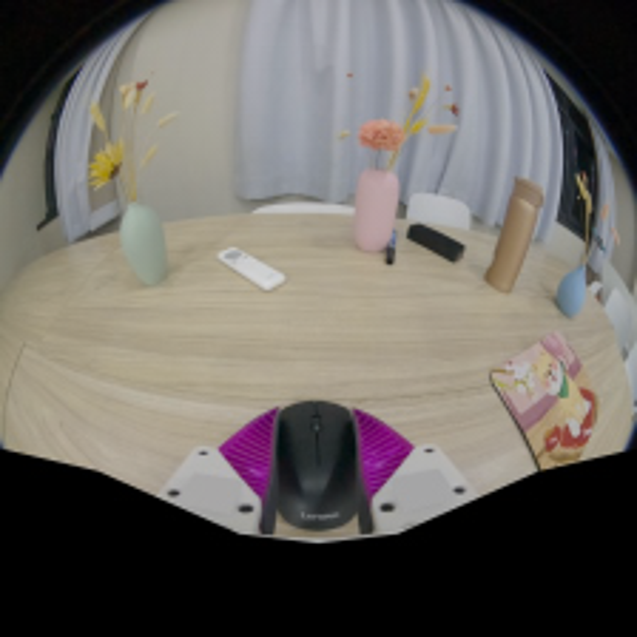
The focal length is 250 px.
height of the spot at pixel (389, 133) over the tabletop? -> ~21.4 cm
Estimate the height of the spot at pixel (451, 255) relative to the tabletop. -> ~1.6 cm
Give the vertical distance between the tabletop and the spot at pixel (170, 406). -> ~0.0 cm
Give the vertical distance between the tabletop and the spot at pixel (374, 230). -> ~4.7 cm
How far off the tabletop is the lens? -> ~19.6 cm
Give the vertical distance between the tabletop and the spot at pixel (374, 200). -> ~9.9 cm
